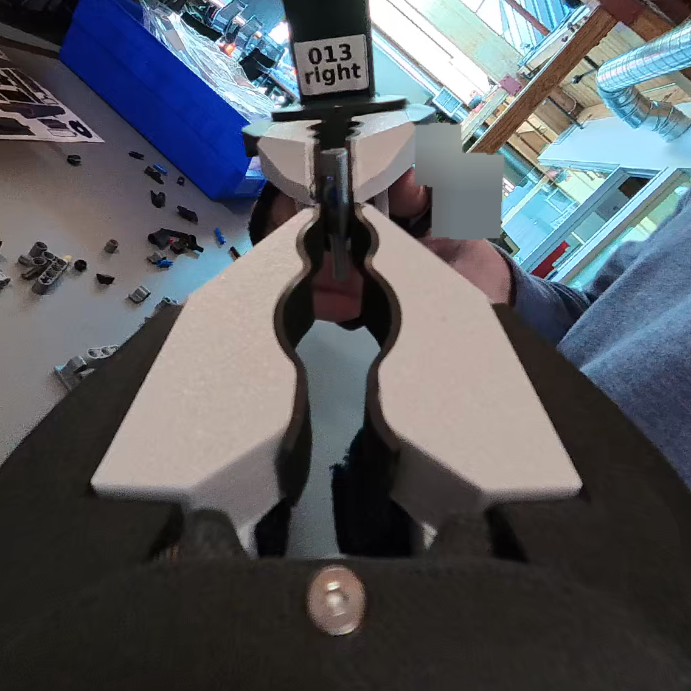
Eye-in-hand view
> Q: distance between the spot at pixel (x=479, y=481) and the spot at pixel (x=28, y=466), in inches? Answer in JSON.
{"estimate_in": 2.4}
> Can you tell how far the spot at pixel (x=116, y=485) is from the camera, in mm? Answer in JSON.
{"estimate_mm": 67}
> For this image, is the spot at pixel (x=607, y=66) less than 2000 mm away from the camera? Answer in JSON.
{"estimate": false}
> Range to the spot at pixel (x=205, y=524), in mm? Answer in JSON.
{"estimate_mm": 63}
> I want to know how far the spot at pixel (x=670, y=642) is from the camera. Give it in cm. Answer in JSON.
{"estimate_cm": 5.6}
